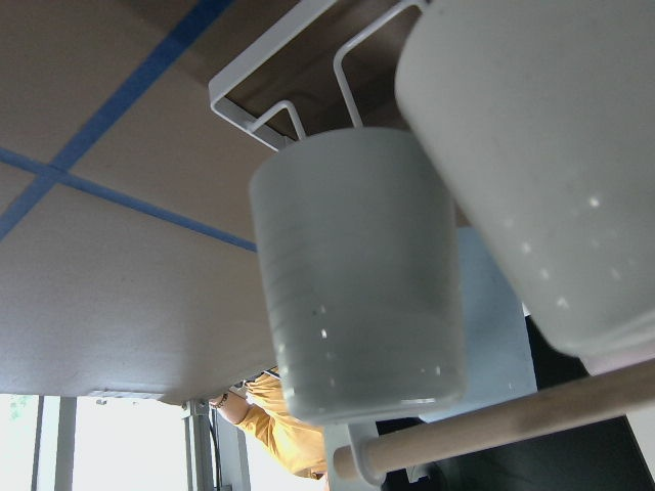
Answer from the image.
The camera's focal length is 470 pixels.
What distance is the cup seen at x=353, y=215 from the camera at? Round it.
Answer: 5 inches, roughly.
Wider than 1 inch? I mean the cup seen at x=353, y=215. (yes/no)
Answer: yes
